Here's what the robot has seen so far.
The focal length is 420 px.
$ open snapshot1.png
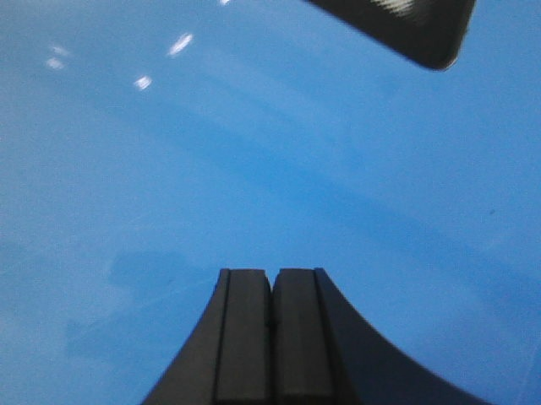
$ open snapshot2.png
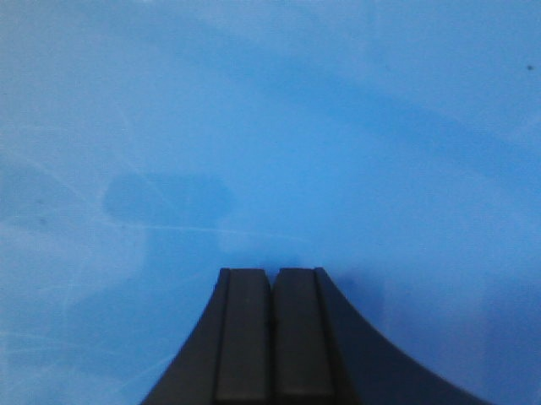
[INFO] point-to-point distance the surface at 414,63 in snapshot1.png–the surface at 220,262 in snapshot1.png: 6 in
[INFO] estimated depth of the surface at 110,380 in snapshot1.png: 8 in
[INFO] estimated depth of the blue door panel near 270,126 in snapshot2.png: 5 in
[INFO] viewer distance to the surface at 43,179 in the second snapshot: 5 in
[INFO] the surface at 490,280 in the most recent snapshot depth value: 5 in
